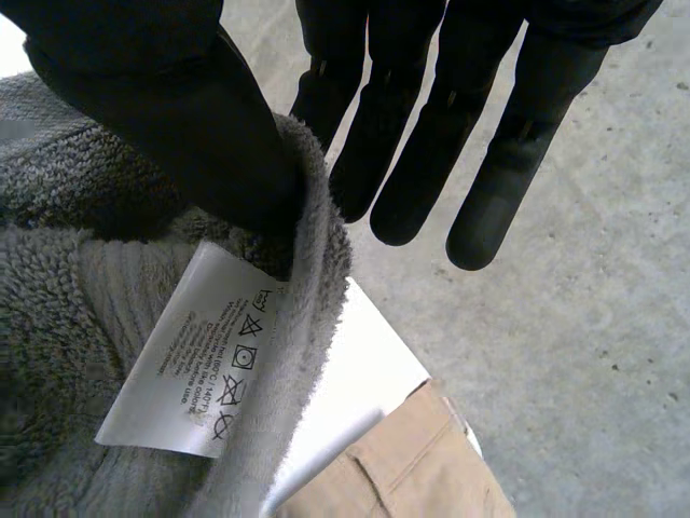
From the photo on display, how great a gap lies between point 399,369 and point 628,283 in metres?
0.302

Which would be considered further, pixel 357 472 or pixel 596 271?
pixel 596 271

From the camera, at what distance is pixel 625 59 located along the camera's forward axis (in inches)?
18.43

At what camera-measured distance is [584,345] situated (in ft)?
1.798

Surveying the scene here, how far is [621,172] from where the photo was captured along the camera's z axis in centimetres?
49.3

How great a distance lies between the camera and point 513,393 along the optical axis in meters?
0.591

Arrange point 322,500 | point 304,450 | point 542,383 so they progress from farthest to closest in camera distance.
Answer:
point 542,383 > point 304,450 > point 322,500

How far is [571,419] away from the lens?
1.883 feet

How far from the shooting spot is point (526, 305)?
55.9 cm

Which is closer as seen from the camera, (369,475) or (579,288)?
(369,475)

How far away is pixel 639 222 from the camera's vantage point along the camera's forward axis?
0.499 metres

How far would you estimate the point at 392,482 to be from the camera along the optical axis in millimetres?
277

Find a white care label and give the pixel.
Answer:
(199,357)

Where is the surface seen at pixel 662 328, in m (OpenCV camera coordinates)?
(0.395, 0.090, 0.517)

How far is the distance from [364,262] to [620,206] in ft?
1.069

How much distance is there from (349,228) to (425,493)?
382 millimetres

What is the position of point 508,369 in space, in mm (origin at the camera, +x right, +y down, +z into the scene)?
(231, 158, 585)

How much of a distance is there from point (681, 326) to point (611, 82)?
0.996ft
